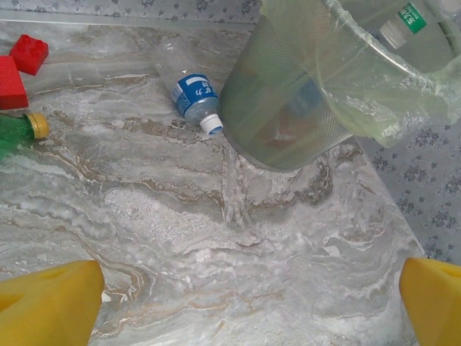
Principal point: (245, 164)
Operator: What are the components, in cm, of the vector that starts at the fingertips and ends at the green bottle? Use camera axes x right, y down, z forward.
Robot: (-25.9, -7.4, 24.6)
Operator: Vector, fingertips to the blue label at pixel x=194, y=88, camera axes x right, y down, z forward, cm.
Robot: (-7.9, -15.0, 35.5)
